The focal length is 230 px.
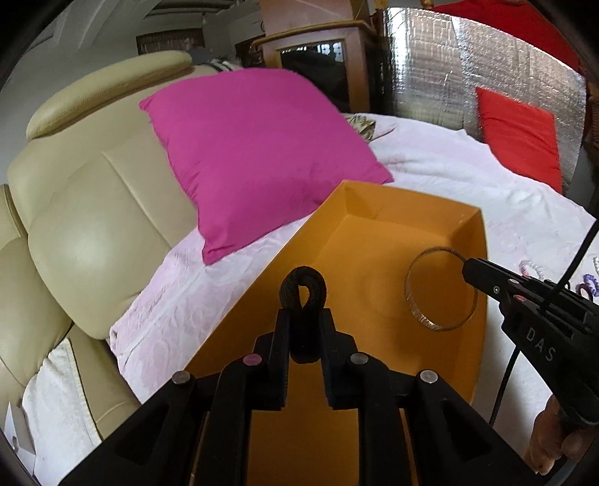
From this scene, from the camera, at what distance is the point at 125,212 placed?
28.8cm

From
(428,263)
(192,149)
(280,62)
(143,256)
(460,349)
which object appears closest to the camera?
(460,349)

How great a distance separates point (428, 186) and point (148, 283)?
0.55 metres

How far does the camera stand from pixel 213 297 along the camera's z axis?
0.28 m

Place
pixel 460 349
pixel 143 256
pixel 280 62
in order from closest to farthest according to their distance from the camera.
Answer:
pixel 460 349 < pixel 143 256 < pixel 280 62

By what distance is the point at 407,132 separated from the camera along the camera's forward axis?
1.587ft

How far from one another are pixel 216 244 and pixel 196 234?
69mm

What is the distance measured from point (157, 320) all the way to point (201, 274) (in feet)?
0.31

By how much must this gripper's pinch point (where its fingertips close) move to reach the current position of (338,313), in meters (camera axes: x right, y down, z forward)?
(0.040, 0.023, 0.096)

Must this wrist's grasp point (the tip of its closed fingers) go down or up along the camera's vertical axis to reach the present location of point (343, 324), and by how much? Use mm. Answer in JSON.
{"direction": "down", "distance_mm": 31}

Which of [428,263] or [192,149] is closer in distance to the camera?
[428,263]

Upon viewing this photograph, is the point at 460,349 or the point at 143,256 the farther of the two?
the point at 143,256

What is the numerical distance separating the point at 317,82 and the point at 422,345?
92.4 cm

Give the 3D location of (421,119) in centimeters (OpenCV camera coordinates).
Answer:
(53.6, -60.4, 77.1)

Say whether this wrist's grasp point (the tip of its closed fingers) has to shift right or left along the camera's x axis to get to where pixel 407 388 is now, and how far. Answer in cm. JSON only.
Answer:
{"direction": "right", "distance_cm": 3.8}

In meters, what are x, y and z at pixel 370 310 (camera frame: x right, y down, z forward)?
(0.072, 0.054, 0.222)

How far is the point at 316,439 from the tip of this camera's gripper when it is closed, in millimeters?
112

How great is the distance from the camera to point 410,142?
18.77 inches

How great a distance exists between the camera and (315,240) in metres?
0.28

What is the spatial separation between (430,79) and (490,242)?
2.734 ft

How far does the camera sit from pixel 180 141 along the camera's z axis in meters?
0.28

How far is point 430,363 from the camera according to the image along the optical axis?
16.7 cm

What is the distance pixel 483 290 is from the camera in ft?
0.38

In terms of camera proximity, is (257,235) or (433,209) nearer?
(433,209)

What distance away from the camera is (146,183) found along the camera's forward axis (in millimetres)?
311

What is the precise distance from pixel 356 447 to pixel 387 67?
3.766 feet

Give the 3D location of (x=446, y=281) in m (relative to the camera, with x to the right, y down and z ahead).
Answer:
(0.170, 0.029, 0.225)
